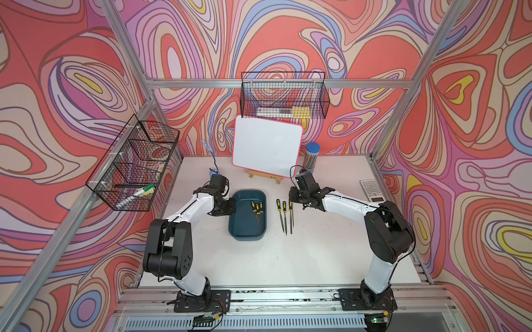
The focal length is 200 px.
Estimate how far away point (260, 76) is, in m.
0.92
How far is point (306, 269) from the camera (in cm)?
82.4
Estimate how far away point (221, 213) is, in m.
0.81
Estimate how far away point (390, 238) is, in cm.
49.1
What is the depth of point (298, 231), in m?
0.92
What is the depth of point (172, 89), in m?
0.94
